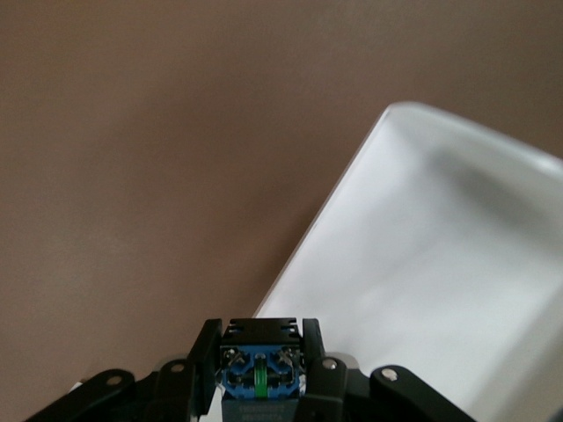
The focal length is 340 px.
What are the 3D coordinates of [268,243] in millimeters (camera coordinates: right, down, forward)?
(-19, 39, 426)

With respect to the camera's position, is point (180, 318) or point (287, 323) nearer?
point (287, 323)

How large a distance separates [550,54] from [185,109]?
0.428 metres

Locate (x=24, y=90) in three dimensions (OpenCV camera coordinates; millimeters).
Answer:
(-306, -143, 398)

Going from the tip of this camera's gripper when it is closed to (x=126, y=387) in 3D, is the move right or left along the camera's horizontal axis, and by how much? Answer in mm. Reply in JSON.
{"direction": "left", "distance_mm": 38}

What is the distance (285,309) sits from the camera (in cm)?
23.1

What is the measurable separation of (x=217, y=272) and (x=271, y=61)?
26.2 centimetres

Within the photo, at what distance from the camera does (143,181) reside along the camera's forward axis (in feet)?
1.360

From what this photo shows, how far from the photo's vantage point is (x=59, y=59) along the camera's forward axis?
15.43 inches

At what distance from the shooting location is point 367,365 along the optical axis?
23.2cm

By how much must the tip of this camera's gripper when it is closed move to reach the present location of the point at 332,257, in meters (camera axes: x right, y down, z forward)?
(0.043, -0.030, 0.062)

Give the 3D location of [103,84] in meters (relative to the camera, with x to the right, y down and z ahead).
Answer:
(-0.212, -0.150, 0.396)

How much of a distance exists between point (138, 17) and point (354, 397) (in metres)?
0.438

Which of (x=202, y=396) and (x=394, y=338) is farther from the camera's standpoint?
(x=394, y=338)

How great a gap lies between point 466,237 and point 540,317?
70 millimetres

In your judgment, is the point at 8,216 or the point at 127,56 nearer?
the point at 127,56

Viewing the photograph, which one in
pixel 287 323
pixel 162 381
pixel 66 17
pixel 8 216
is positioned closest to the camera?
pixel 162 381

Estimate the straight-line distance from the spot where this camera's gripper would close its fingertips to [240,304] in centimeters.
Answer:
28.5

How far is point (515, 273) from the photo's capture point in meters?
0.215

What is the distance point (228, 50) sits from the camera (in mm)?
390

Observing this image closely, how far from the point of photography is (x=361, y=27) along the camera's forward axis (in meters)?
0.386

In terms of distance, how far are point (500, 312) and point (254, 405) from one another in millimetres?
174

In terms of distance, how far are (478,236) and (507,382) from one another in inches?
4.38

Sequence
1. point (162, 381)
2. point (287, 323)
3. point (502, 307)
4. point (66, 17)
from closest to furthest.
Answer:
point (162, 381) → point (287, 323) → point (502, 307) → point (66, 17)

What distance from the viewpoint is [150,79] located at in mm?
395

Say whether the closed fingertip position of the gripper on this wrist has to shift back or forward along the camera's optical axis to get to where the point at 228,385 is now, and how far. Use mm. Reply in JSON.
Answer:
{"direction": "back", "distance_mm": 26}

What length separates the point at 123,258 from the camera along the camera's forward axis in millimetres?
430
